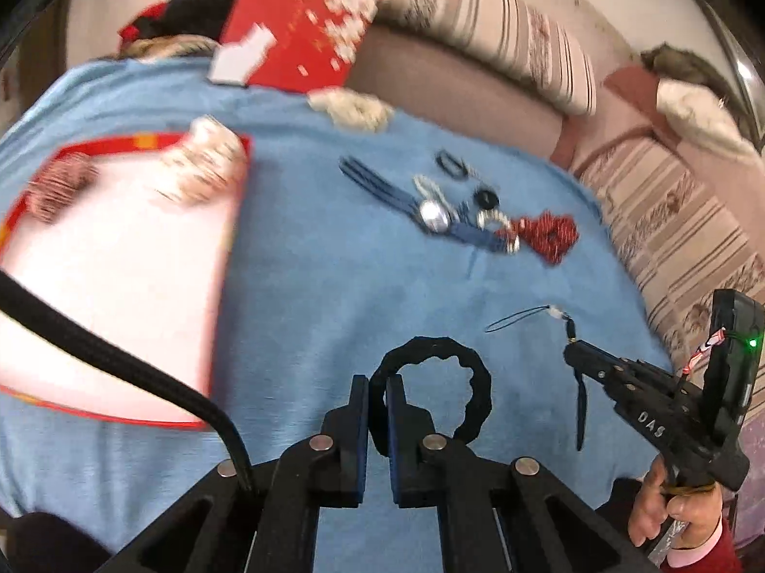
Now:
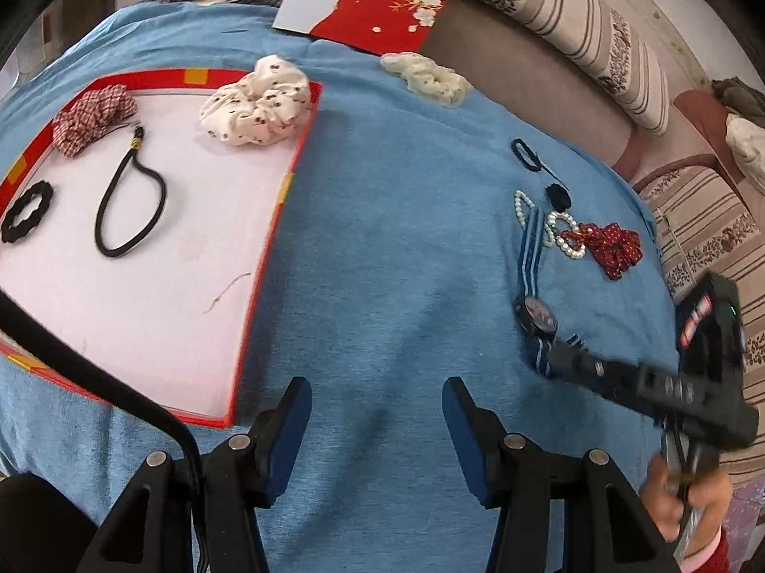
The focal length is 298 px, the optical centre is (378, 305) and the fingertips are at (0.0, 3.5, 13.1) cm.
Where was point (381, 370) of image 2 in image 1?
[321, 376]
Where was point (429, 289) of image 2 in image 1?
[360, 302]
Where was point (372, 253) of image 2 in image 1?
[307, 280]
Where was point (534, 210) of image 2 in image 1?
[460, 216]
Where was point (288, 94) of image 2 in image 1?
[223, 153]
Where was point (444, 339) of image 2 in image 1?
[378, 344]
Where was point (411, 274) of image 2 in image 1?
[343, 292]
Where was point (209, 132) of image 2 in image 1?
[161, 193]
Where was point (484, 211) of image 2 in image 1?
[410, 226]
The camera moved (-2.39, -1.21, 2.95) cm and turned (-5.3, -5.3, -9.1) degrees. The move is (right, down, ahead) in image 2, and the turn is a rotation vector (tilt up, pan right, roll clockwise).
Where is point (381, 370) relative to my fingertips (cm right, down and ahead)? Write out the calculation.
Same point in image 1: (321, 376)
Lens distortion: small
Without the rotation = (321, 376) rotated by (5.3, 5.3, 9.1) degrees = (342, 339)
Shift in x = 342 - 381 = -39 px
Pixels from centre = 342 - 378 = -36 px
Depth = (focal length × move right - pixels from centre × move ahead) / shift = (298 × (-2.39) - (-36) × 2.95) / (-39) = (-712.22 - (-106.2)) / (-39) = -606.02 / (-39) = 15.5 cm
Right of the camera = (x - centre x) × depth / focal length = (381 - 378) × 15.5 / 298 = 0.2 cm
Down from the camera = (y - centre y) × depth / focal length = (370 - 305) × 15.5 / 298 = 3.4 cm
From the fingertips = (right, down, depth) - fingertips = (0.2, 3.4, 15.5) - (0.0, 3.5, 13.1) = (0.2, -0.1, 2.4) cm
Between the fingers? no
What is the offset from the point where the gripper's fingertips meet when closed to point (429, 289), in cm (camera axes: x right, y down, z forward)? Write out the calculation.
Same point in image 1: (360, 302)
Lens distortion: small
Without the rotation = (360, 302) rotated by (5.3, 5.3, 9.1) degrees = (390, 274)
Shift in x = 390 - 429 = -39 px
Pixels from centre = 390 - 378 = 12 px
Depth = (focal length × move right - pixels from centre × move ahead) / shift = (298 × (-2.39) - 12 × 2.95) / (-39) = (-712.22 - 35.4) / (-39) = -747.62 / (-39) = 19.2 cm
Right of the camera = (x - centre x) × depth / focal length = (429 - 378) × 19.2 / 298 = 3.3 cm
Down from the camera = (y - centre y) × depth / focal length = (289 - 305) × 19.2 / 298 = -1.0 cm
From the fingertips = (right, down, depth) - fingertips = (3.3, -1.0, 19.2) - (0.0, 3.5, 13.1) = (3.3, -4.5, 6.1) cm
Between the fingers? no
